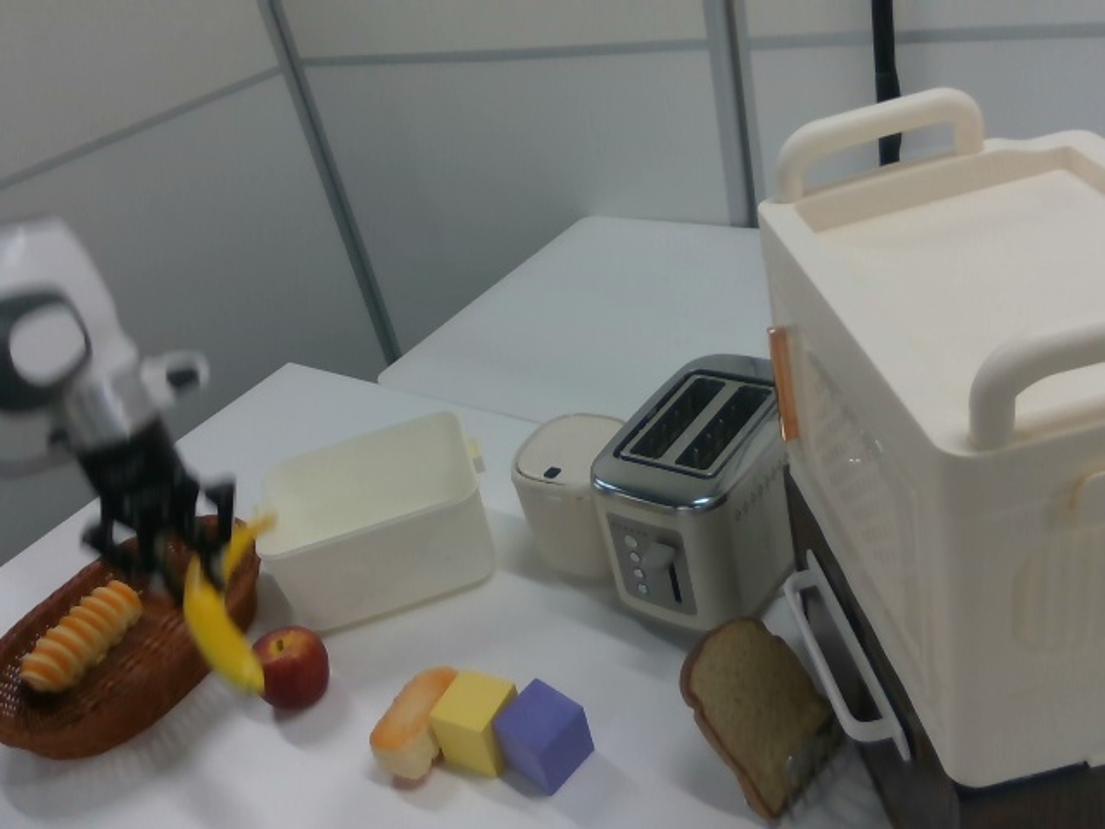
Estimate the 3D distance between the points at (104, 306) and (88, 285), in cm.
2.1
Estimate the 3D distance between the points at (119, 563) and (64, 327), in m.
0.240
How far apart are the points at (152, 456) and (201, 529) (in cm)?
9.0
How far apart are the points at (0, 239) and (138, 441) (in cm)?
18.6
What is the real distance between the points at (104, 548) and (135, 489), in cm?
8.0
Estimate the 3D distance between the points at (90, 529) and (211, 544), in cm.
10.1
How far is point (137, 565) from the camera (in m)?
0.915
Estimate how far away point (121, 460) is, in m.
0.849
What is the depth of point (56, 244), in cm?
79.3
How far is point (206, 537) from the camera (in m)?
0.933
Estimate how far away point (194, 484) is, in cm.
89.5
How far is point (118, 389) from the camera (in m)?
0.831
